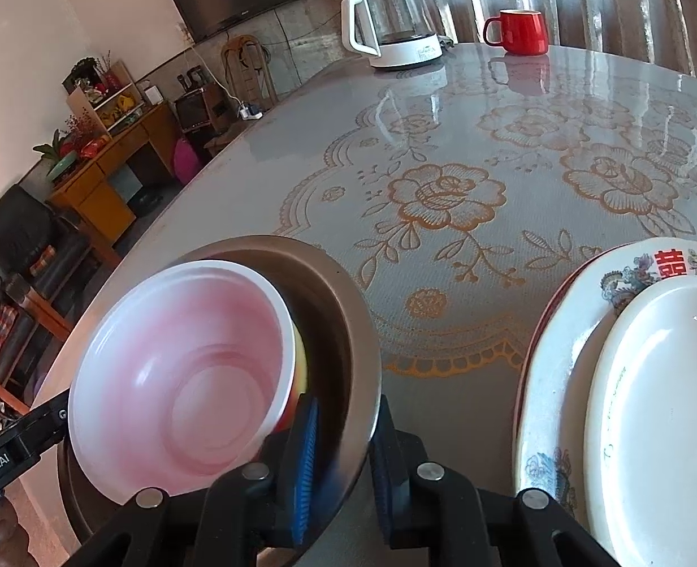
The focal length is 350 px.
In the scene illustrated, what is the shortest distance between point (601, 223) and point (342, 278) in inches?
7.13

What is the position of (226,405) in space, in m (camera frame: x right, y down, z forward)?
(-0.058, 0.057, 0.151)

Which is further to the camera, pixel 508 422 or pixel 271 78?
pixel 271 78

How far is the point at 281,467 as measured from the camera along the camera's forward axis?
2.99 inches

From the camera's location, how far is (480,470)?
0.120 meters

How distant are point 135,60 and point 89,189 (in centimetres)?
118.6

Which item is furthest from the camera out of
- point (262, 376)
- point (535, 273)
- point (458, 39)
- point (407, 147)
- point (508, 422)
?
point (458, 39)

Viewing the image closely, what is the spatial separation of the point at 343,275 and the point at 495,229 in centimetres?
11.9

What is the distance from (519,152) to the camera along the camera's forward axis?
0.261 m

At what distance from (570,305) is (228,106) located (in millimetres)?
2550

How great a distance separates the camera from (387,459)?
79 millimetres

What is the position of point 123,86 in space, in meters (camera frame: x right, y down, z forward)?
(-1.942, -1.782, 2.221)

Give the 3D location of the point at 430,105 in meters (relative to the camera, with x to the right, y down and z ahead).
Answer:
(0.099, -0.216, 0.373)

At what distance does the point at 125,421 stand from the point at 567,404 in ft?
0.618

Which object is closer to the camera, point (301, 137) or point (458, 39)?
point (301, 137)

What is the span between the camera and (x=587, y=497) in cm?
7.0

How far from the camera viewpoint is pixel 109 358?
0.140 m

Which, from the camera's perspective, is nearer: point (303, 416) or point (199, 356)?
point (303, 416)

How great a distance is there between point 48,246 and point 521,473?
109.46 inches

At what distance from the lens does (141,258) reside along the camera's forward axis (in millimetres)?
329

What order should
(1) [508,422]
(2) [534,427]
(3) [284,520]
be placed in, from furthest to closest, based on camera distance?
(1) [508,422], (2) [534,427], (3) [284,520]

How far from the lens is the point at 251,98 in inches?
79.53

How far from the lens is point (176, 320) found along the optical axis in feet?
0.525
